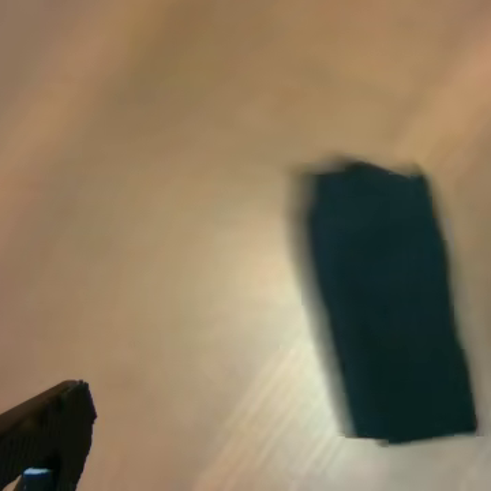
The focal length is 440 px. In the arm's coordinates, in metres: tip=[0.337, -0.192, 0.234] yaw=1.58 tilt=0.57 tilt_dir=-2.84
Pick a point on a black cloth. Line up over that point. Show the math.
Black cloth: at (375, 243)
Where the gripper would land: (358, 328)
Gap right in the image: about 0.014 m
Gap up in the image: about 0.065 m
Image right, in the arm's axes = (cos(yaw), sin(yaw)) = (cos(1.58), sin(1.58)) = (-0.009, 1.000)
Image up, in the arm's axes = (-sin(yaw), cos(yaw)) = (-1.000, -0.009)
Move = gap right * image right + gap up * image up = 0.014 * (-0.009, 1.000) + 0.065 * (-1.000, -0.009) = (-0.065, 0.013) m
New position = tip + move = (0.337, -0.192) + (-0.065, 0.013) = (0.272, -0.179) m
Length of the move = sqrt((-0.065)^2 + 0.013^2) = 0.066 m
Lined up already (within 0.02 m)? 0.066 >= 0.02, so no
